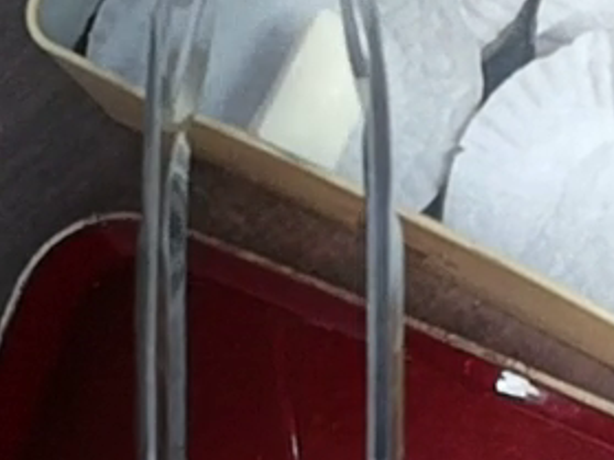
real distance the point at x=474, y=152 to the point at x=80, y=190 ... 11 centimetres
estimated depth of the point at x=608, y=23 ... 19 centimetres
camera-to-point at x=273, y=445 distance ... 18 centimetres
